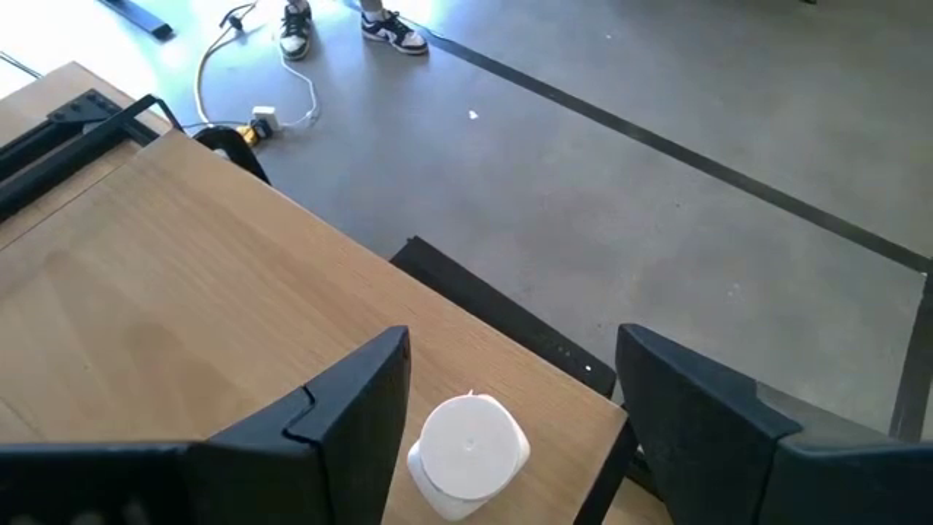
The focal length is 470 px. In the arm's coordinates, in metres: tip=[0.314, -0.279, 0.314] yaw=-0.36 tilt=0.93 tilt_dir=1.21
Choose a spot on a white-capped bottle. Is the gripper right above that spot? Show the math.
White-capped bottle: pixel (467, 446)
Where the gripper would land: (504, 434)
Gap right in the picture ≈ -0.014 m
Gap up in the picture ≈ -0.004 m
Picture right, in the arm's axes = (cos(yaw), sin(yaw)) = (cos(-0.36), sin(-0.36)) = (0.936, -0.352)
Picture up, in the arm's axes = (-sin(yaw), cos(yaw)) = (0.352, 0.936)
Move = gap right × picture right + gap up × picture up = -0.014 × (0.936, -0.352) + (-0.004) × (0.352, 0.936) = (-0.015, 0.001) m
Target = tip + move = (0.314, -0.279) + (-0.015, 0.001) = (0.299, -0.278) m
Distance to move = √((-0.015)² + 0.001²) = 0.015 m
Lined up (within 0.02 m)? 0.015 < 0.02, so yes
